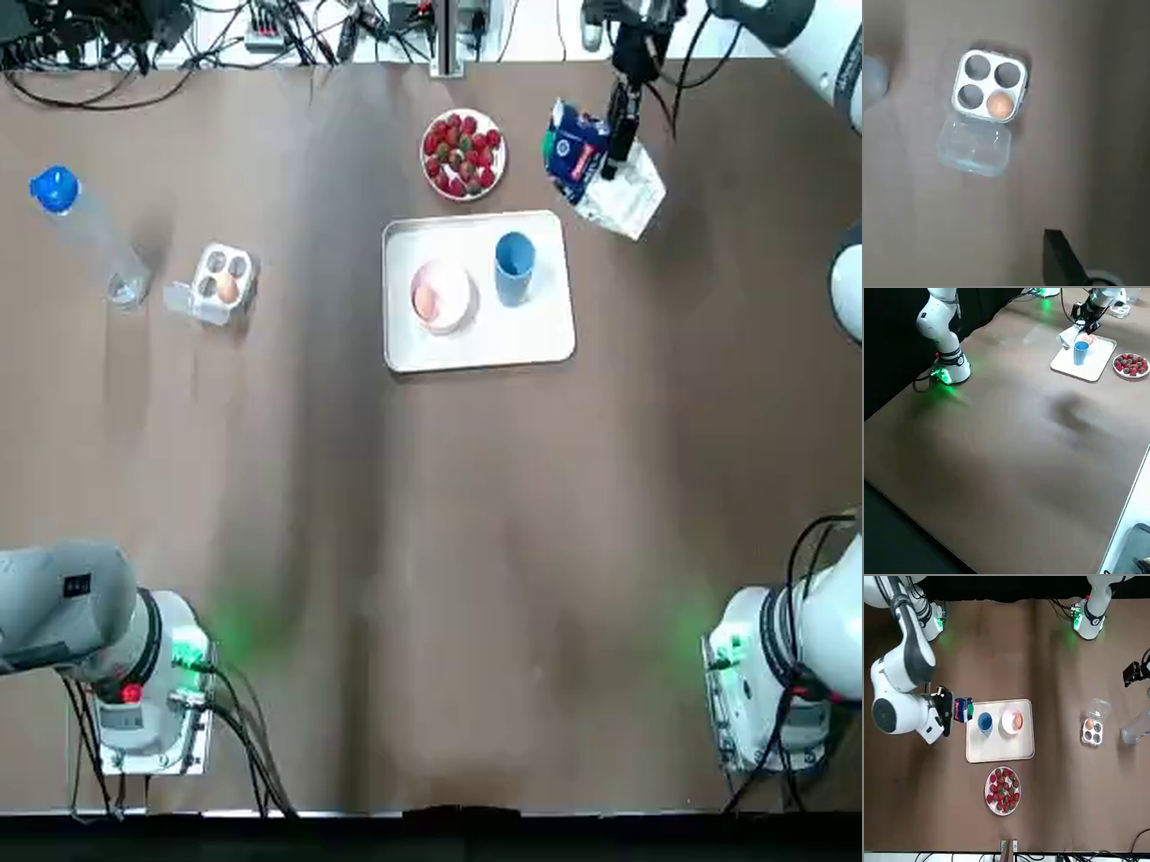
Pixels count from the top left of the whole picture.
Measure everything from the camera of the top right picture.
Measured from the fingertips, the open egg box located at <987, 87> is 39.6 centimeters away.
